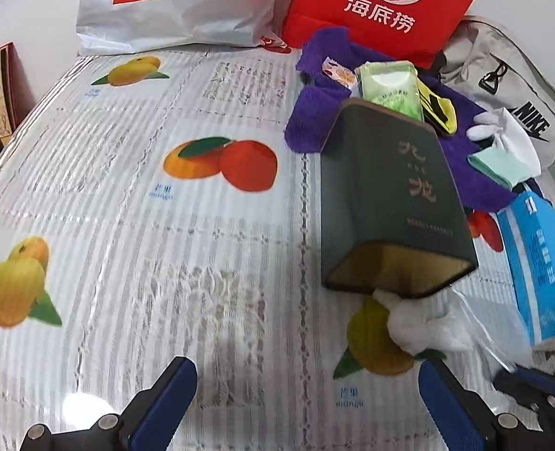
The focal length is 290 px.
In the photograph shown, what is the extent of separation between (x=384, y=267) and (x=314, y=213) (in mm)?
72

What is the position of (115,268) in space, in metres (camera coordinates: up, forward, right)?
(-0.021, 0.152, -0.096)

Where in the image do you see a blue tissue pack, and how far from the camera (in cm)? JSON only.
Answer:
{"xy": [545, 268], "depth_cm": 17.7}

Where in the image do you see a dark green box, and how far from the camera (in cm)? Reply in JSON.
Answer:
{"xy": [388, 191], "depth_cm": 13.9}

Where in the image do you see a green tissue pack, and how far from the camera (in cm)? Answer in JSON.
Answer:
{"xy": [391, 88], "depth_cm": 23.1}

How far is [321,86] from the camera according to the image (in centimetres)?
23.3

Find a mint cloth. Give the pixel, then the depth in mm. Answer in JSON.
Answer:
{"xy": [498, 166], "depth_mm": 269}

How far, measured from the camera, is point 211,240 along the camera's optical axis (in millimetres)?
174

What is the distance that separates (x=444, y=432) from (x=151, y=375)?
13.5cm

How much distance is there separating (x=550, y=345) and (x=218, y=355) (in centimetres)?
28.6

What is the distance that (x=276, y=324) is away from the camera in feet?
0.503

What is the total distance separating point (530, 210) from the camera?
21.2 centimetres

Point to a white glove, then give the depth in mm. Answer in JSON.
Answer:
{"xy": [510, 133], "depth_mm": 273}

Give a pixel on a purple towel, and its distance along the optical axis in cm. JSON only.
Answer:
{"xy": [313, 106], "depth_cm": 20.3}

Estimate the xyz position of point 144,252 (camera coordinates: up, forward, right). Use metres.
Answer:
(-0.013, 0.161, -0.079)

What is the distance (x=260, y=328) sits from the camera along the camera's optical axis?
15.0 centimetres

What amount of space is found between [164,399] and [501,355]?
0.192 metres

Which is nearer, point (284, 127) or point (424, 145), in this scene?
point (424, 145)

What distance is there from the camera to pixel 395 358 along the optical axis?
15.3 cm

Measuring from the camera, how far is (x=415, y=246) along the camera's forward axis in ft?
0.410

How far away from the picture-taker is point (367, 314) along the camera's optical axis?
0.167 metres

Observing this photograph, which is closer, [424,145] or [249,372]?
[249,372]

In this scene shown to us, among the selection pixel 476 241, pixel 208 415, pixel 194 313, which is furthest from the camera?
pixel 476 241
